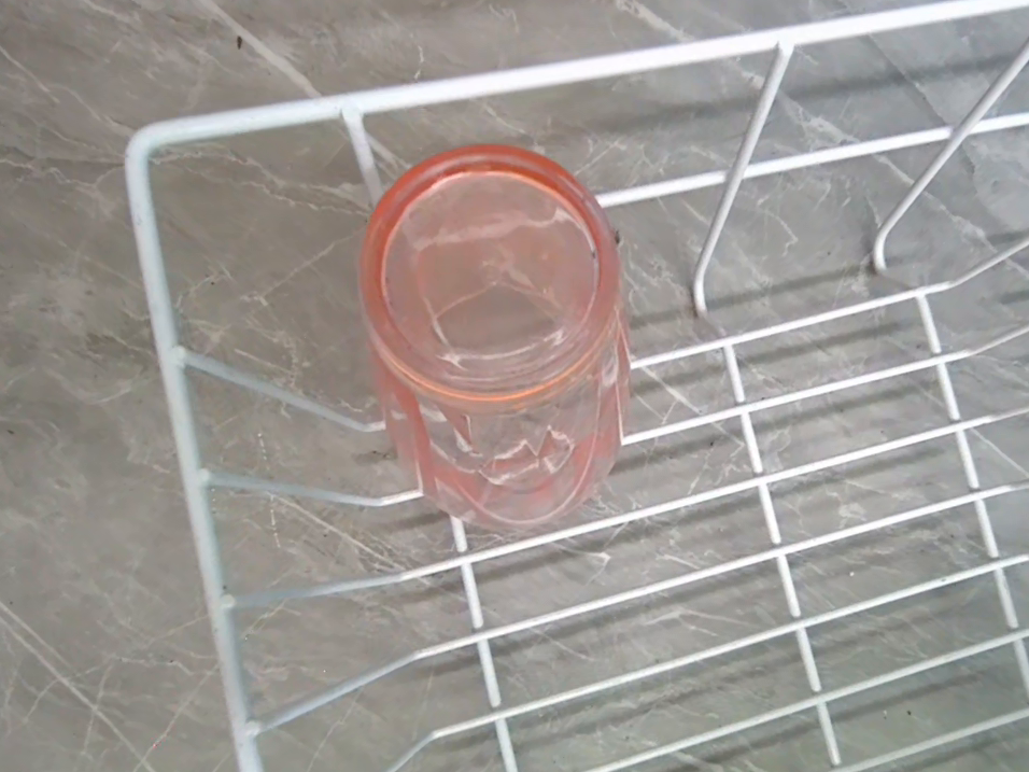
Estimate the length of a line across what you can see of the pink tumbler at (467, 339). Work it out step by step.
Real span ≈ 5.8 cm
Opposite edges: (371, 348), (623, 326)
Apparent span = √((623 - 371)² + (348 - 326)²) = 253 px
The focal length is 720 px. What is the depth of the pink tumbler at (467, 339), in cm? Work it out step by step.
Distance from the camera = focal length · real span / apparent span = 720 · 5.8 / 253 = 16.5 cm
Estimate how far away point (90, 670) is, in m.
0.254
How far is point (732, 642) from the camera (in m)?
0.281
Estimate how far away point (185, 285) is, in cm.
27.3
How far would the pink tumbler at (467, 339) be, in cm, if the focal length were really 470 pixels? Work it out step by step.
Distance from the camera = focal length · real span / apparent span = 470 · 5.8 / 253 = 10.8 cm
